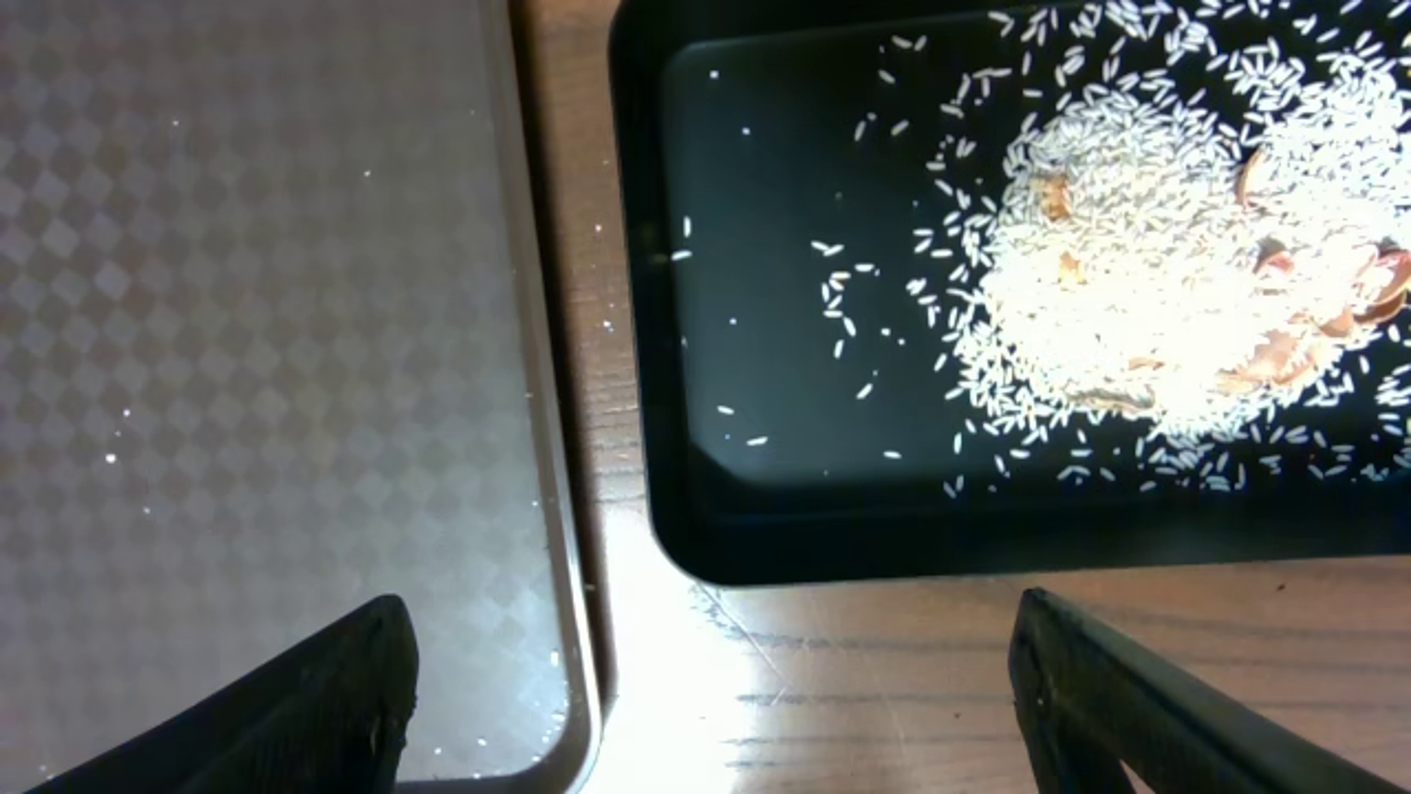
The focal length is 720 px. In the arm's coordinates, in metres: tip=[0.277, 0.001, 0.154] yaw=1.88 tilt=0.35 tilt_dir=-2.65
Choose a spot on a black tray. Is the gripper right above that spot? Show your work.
Black tray: pixel (796, 508)
Spot straight below the gripper: (730, 451)
Offset right in the picture ≈ 0.025 m
Offset up in the picture ≈ -0.021 m
Picture right, in the arm's axes = (cos(yaw), sin(yaw)) = (cos(1.88), sin(1.88)) = (-0.304, 0.953)
Picture up, in the arm's axes = (-sin(yaw), cos(yaw)) = (-0.953, -0.304)
Move = offset right · picture right + offset up · picture up = 0.025 · (-0.304, 0.953) + (-0.021) · (-0.953, -0.304) = (0.012, 0.030) m
Goal = tip + move = (0.277, 0.001) + (0.012, 0.030) = (0.289, 0.031) m
Distance to move = √(0.012² + 0.030²) = 0.032 m
Lined up (within 0.02 m)? 0.032 ≥ 0.02, so no
